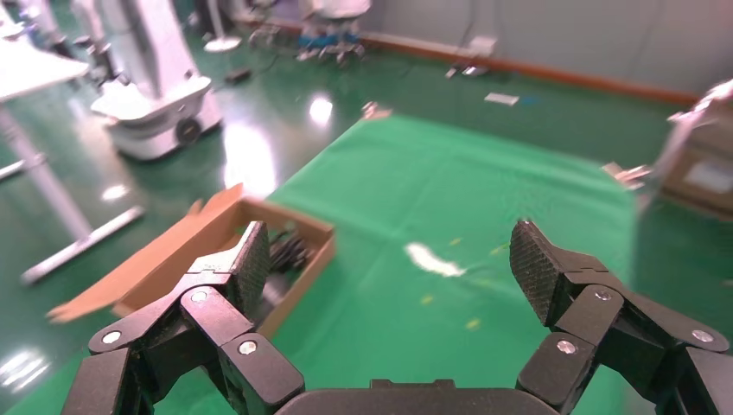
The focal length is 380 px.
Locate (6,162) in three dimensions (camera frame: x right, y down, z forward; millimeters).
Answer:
(-2132, -295, 2203)

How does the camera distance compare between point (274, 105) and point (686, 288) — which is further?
point (274, 105)

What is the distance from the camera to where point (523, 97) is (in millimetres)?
2856

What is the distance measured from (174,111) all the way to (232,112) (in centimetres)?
57.5

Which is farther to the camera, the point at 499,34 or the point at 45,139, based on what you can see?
the point at 499,34

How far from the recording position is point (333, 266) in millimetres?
572

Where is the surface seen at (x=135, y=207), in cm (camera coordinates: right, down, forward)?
(-123.9, -2.7, 199.2)

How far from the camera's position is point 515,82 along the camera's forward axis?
3.044m

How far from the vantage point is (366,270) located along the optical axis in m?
0.569

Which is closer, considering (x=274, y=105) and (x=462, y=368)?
(x=462, y=368)

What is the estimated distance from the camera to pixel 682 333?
0.091m

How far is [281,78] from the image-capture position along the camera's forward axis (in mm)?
3338

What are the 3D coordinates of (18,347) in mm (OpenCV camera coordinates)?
(-1287, 502, 1378)

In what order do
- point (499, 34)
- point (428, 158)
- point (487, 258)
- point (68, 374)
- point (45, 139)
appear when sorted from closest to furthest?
point (68, 374) < point (487, 258) < point (428, 158) < point (45, 139) < point (499, 34)

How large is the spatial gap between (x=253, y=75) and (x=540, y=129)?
2455 millimetres

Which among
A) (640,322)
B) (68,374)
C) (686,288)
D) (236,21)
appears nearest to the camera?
(640,322)

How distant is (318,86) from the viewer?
319.7 centimetres

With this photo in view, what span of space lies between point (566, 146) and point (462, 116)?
0.717 m

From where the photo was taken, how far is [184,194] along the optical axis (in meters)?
2.101

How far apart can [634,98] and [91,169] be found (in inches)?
148.52

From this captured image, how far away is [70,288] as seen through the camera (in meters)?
1.582

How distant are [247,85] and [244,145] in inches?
39.62

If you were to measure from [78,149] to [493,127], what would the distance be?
2.750 meters
